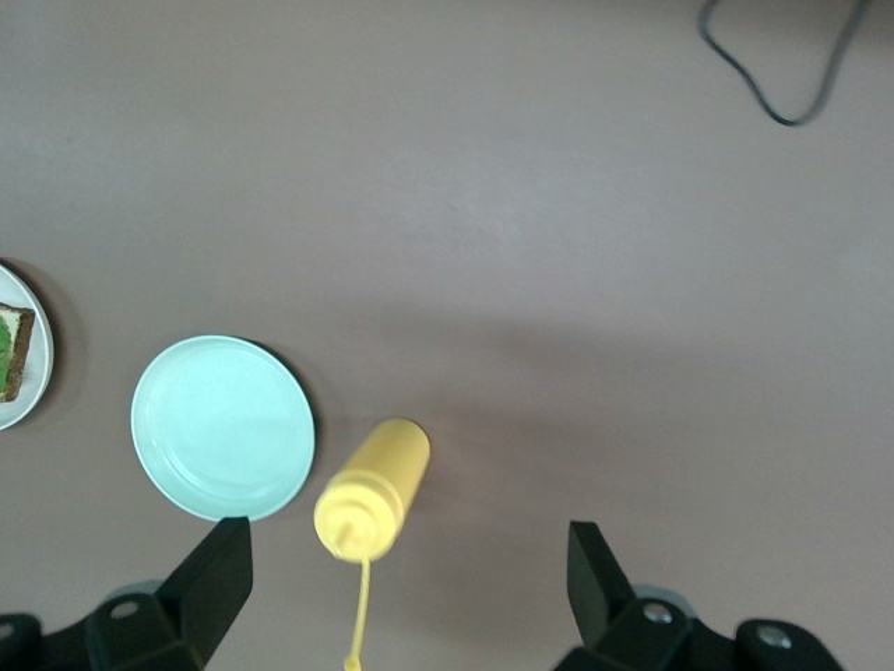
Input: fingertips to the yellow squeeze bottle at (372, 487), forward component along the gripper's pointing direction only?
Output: 224 mm
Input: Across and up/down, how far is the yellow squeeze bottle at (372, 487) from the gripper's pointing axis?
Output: 44 mm to the left, 75 mm down
